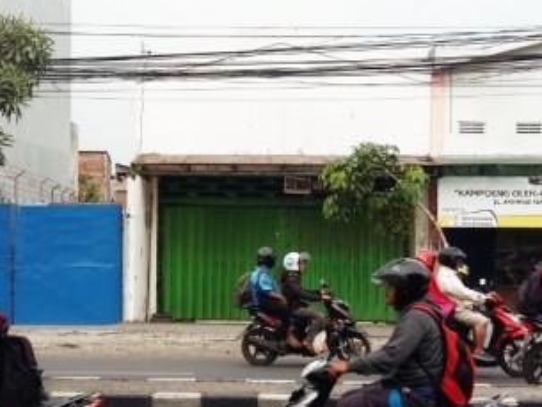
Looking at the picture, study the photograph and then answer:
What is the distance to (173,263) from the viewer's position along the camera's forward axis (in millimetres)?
19046

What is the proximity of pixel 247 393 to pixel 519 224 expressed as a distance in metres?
10.7

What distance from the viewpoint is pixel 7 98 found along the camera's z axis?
14.3 metres

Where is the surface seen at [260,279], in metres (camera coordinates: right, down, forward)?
(-0.13, 0.95, 12.67)

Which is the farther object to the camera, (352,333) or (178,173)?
(178,173)

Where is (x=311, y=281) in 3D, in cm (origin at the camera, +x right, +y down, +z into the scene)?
(74, 142, 1861)

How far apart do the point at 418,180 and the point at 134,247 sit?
17.4 feet

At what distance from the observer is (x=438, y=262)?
1002cm

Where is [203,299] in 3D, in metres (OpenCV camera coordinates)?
(-1.25, 1.78, 18.98)

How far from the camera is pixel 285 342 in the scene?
12.8 meters

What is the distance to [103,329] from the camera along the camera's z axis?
1767 cm

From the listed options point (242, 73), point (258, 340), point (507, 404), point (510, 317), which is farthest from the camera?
point (242, 73)

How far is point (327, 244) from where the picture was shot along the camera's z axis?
18.7 meters

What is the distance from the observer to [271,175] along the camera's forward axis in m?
18.5

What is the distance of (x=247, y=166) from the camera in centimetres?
1821

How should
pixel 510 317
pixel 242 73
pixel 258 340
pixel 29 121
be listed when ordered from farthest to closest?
pixel 29 121 > pixel 242 73 > pixel 258 340 > pixel 510 317

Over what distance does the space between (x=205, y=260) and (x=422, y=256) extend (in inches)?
397

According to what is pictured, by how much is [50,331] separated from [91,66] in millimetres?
4905

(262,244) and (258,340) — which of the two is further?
(262,244)

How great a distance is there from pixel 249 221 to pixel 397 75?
376cm

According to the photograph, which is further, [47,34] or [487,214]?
[487,214]

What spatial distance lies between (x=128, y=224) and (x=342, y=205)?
4.02m

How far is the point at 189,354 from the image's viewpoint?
1469 cm
